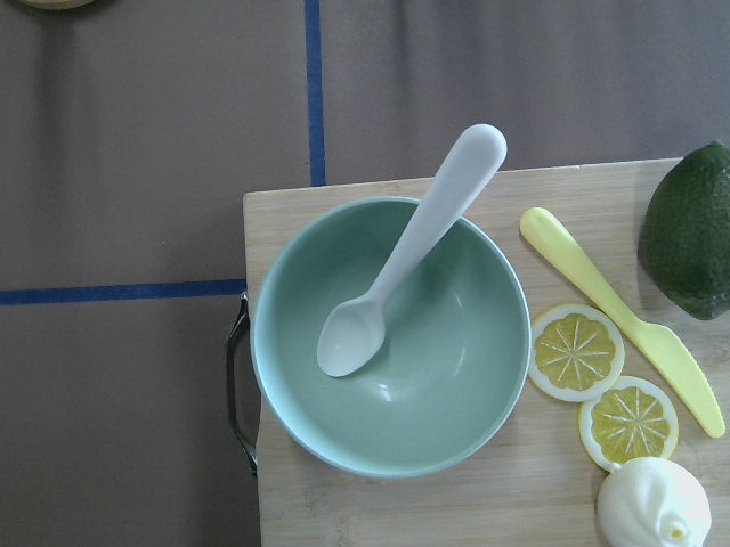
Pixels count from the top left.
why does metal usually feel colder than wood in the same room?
metal conducts heat away from your skin faster than wood does.
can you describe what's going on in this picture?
a pale green bowl with a white spoon in it sits on a light wooden board with a metal handle on its side. to the right are a yellow knife, some citrus slices, a dark green fruit or vegetable and a white swirled object. the surface around the board is greyish brown with blue lines on it.
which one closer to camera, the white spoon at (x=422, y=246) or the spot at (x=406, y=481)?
The white spoon at (x=422, y=246).
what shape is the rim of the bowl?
it's round, like a circle.
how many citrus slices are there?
two slices
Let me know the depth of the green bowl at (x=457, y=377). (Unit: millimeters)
Roughly 288 mm.
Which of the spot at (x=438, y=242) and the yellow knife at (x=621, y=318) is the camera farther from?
The yellow knife at (x=621, y=318).
